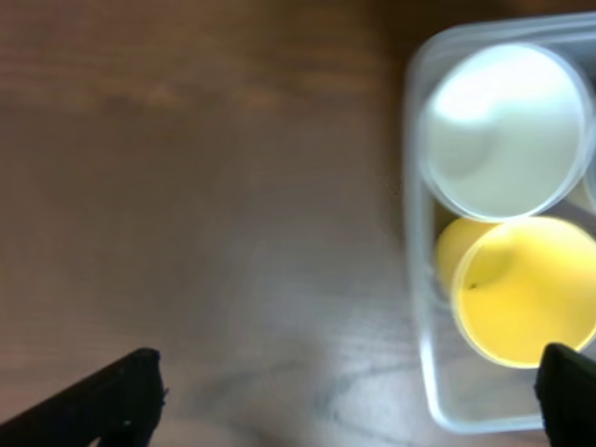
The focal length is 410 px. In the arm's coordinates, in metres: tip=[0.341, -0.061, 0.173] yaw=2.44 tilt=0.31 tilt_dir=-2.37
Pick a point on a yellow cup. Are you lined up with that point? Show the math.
Yellow cup: pixel (532, 292)
Spot straight below the gripper: (332, 235)
Offset right in the image ≈ 0.112 m
Offset up in the image ≈ -0.022 m
Image right, in the arm's axes = (cos(yaw), sin(yaw)) = (cos(2.44), sin(2.44)) = (-0.764, 0.645)
Image up, in the arm's axes = (-sin(yaw), cos(yaw)) = (-0.645, -0.764)
Move = offset right * image right + offset up * image up = 0.112 * (-0.764, 0.645) + (-0.022) * (-0.645, -0.764) = (-0.071, 0.089) m
New position = tip + move = (0.341, -0.061) + (-0.071, 0.089) = (0.270, 0.028) m
Length of the move = sqrt((-0.071)^2 + 0.089^2) = 0.114 m
Lined up (within 0.02 m)? 0.114 >= 0.02, so no
